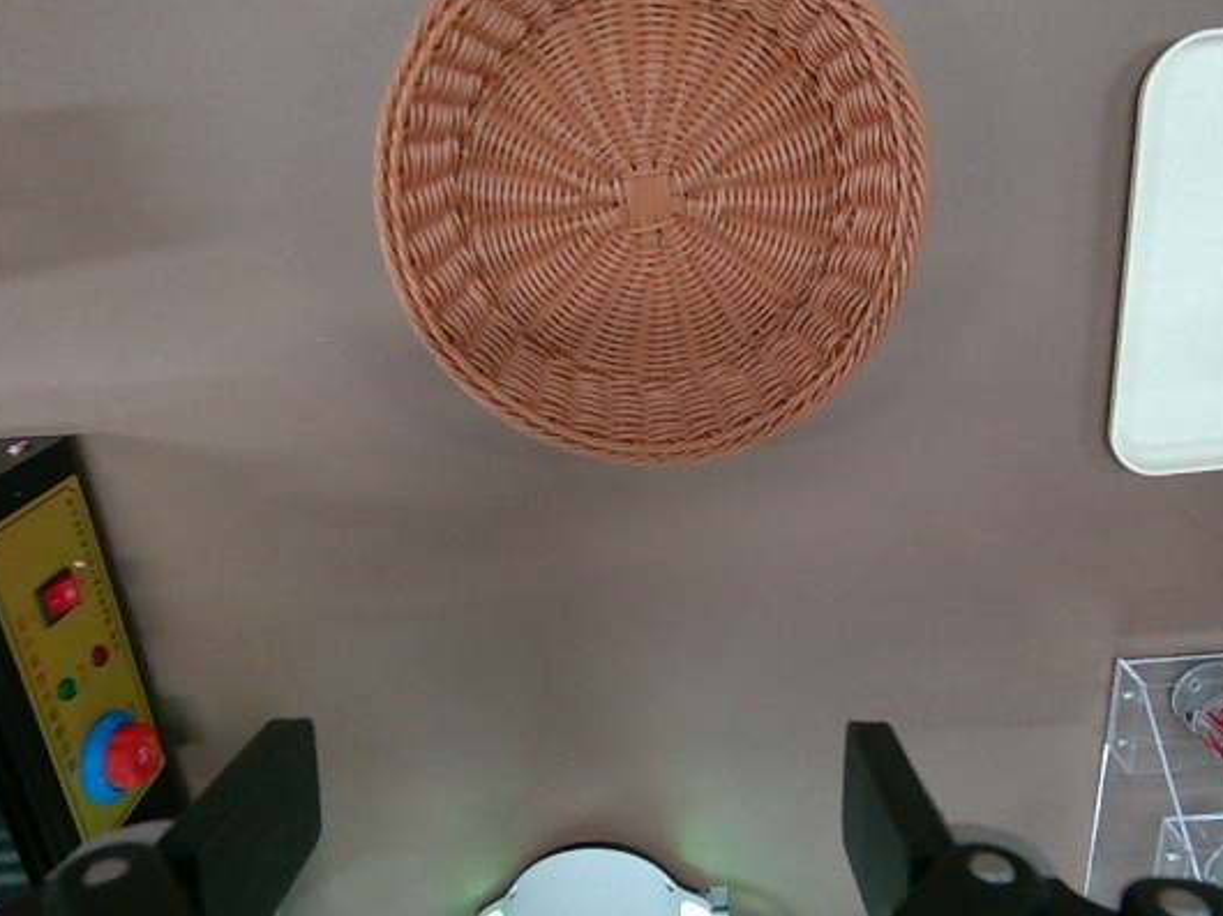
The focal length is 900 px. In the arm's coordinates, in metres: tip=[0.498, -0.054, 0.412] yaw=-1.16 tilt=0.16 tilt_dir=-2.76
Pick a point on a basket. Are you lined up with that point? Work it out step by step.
Basket: at (649, 204)
Where the gripper would land: (632, 323)
Gap right in the picture: about 0.011 m
Gap up in the picture: about 0.070 m
Picture right, in the arm's axes = (cos(yaw), sin(yaw)) = (cos(-1.16), sin(-1.16)) = (0.399, -0.917)
Picture up, in the arm's axes = (-sin(yaw), cos(yaw)) = (0.917, 0.399)
Move = gap right * picture right + gap up * picture up = 0.011 * (0.399, -0.917) + 0.070 * (0.917, 0.399) = (0.069, 0.018) m
Target = tip + move = (0.498, -0.054) + (0.069, 0.018) = (0.567, -0.036) m
Length of the move = sqrt(0.069^2 + 0.018^2) = 0.071 m
Lined up (within 0.02 m)? 0.071 >= 0.02, so no
